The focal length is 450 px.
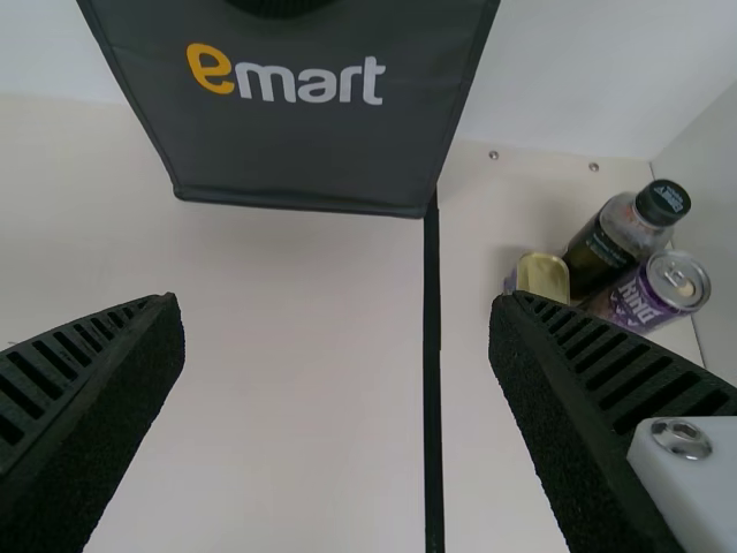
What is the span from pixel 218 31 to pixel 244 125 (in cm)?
9.5

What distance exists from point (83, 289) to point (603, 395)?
0.513 meters

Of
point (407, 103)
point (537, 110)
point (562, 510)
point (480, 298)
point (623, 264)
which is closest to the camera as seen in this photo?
point (562, 510)

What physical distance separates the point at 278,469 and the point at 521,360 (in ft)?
1.218

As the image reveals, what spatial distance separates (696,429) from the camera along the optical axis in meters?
0.060

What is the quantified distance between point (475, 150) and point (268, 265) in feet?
1.027

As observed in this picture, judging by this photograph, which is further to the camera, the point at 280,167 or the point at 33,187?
the point at 33,187

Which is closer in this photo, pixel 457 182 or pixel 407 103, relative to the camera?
pixel 407 103

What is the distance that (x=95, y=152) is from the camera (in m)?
0.539

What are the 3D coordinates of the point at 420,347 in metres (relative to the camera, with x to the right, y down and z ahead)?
(0.054, 0.075, 0.476)

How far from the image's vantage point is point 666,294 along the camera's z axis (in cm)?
36.0

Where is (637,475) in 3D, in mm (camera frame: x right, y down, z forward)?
(37, 27, 61)

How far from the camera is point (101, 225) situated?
0.498 metres

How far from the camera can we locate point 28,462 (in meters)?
0.063

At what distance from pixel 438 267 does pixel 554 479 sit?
1.460 ft

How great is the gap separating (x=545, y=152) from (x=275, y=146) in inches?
14.98

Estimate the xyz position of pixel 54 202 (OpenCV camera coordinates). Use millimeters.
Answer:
(-355, -83, 504)

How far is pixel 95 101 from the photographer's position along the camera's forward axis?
1.873 ft

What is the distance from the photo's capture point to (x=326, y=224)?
52.8 centimetres

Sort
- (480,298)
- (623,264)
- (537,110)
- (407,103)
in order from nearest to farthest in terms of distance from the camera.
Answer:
(407,103) < (623,264) < (480,298) < (537,110)

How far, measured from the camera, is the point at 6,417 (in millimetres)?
69

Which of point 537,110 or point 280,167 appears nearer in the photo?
point 280,167

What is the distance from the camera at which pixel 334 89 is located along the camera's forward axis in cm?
35.2
